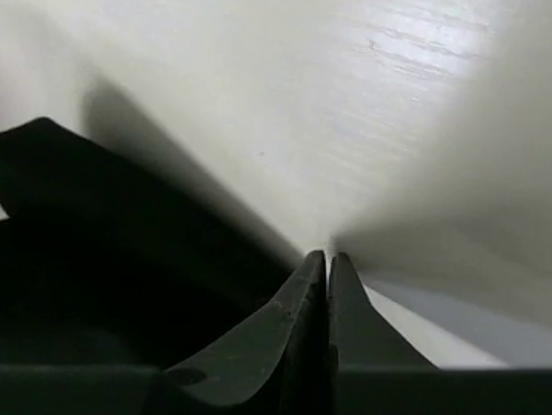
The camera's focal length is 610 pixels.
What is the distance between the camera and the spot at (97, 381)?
3.6 cm
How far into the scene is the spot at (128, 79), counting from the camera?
15.6 cm
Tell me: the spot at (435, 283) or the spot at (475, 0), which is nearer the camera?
the spot at (475, 0)
